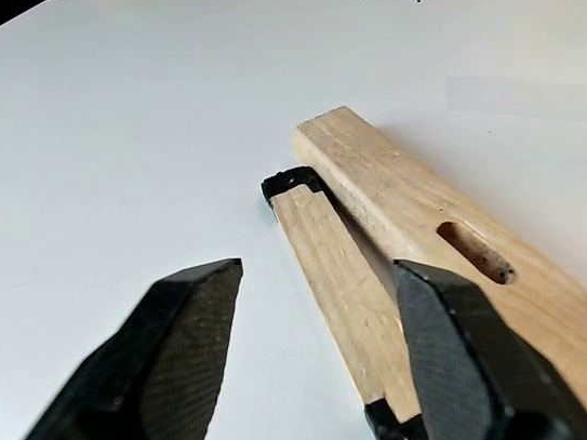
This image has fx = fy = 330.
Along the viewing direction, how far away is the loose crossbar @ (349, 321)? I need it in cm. approx. 12.2 centimeters
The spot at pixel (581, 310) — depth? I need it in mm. approx. 99 millimeters
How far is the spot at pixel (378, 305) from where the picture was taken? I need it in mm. approx. 123 millimeters
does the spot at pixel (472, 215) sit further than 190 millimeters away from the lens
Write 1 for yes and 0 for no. 0
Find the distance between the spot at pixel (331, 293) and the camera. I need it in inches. approx. 5.2 inches
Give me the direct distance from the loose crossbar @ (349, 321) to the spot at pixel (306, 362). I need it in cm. approx. 2.2 centimeters
